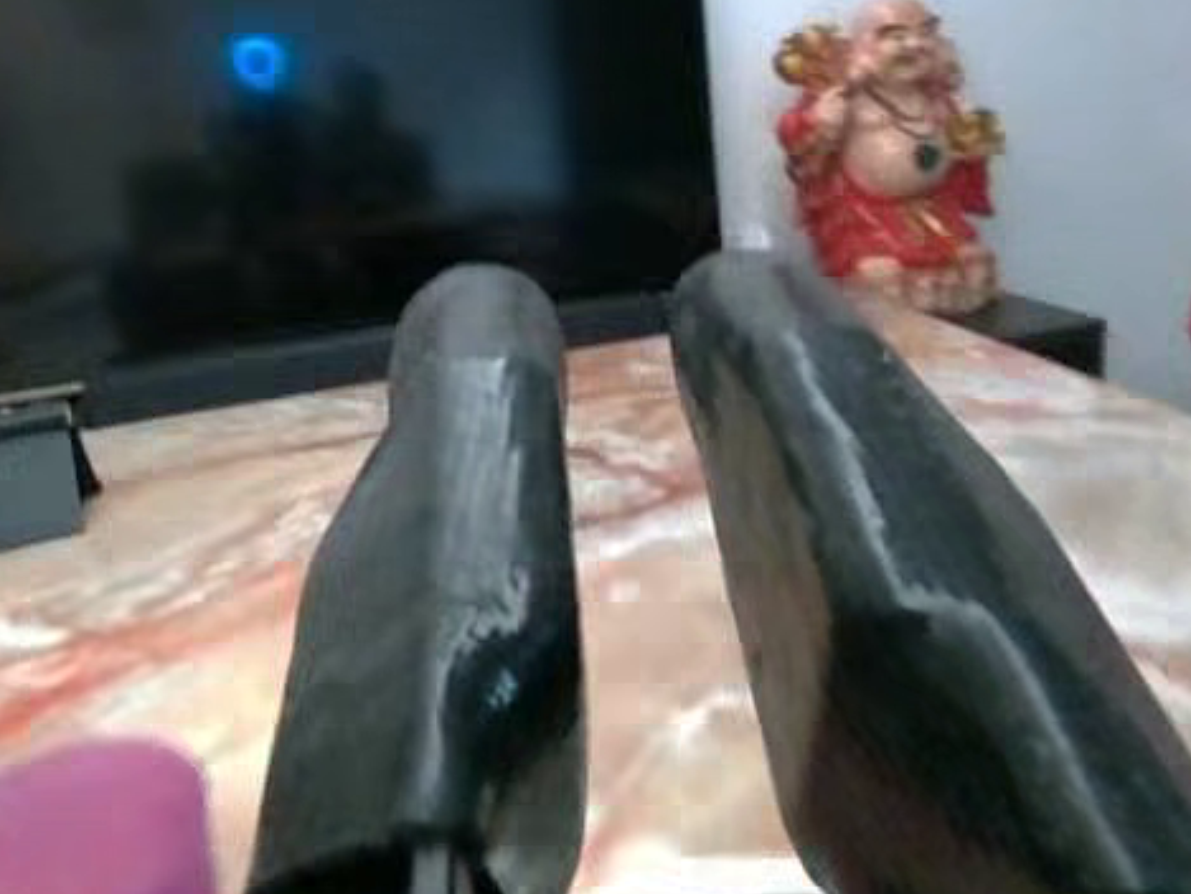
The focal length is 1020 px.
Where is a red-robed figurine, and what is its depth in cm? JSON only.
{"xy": [887, 148], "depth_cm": 139.1}
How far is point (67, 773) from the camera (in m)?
0.24
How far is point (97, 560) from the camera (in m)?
0.58
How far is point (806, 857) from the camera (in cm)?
9.0
